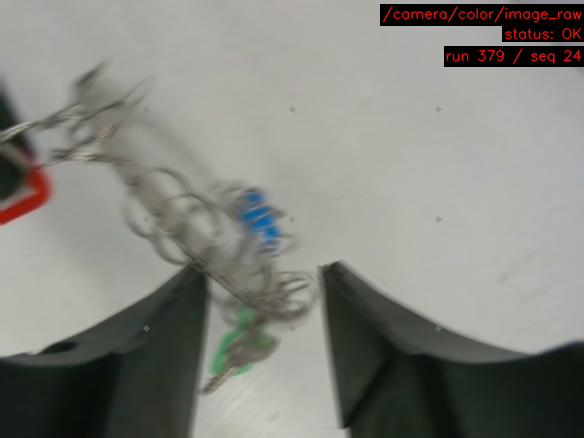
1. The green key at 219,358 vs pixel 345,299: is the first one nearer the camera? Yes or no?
no
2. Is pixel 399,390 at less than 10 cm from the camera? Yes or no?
yes
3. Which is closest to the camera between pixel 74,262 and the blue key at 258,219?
pixel 74,262
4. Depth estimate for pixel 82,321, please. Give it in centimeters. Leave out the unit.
28.9
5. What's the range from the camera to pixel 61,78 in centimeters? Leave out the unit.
32.6
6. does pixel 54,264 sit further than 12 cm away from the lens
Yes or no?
yes
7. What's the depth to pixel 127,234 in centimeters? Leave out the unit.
31.3
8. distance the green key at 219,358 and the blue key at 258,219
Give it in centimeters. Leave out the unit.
12.0
